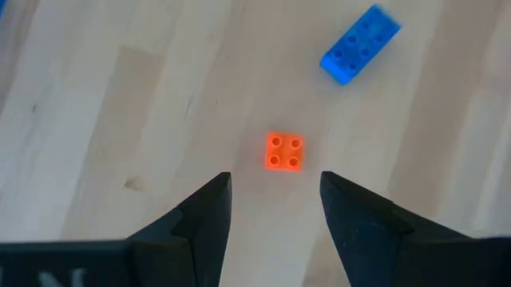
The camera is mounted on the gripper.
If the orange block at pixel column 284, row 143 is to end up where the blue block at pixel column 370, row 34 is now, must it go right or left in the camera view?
right

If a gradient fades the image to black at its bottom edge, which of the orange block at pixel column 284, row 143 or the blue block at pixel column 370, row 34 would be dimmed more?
the orange block

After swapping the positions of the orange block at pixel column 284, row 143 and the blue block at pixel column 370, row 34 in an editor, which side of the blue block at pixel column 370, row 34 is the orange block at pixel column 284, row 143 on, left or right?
right

